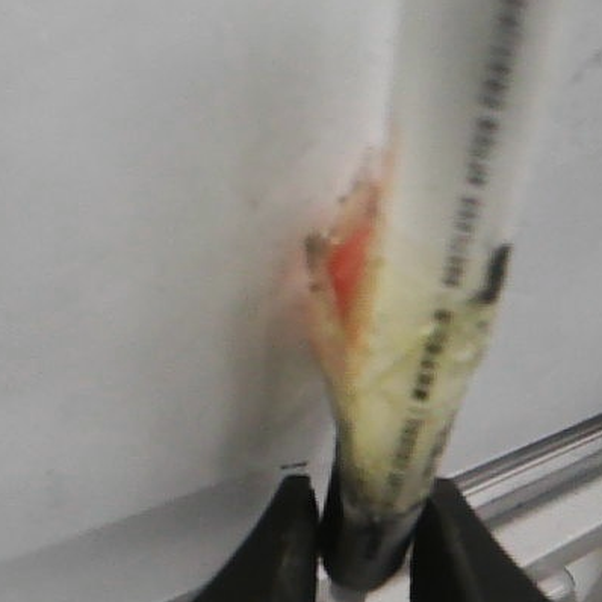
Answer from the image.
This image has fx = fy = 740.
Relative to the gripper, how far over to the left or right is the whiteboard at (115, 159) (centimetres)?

left by 2.6

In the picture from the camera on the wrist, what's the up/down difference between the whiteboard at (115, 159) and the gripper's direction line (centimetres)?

up by 6.0

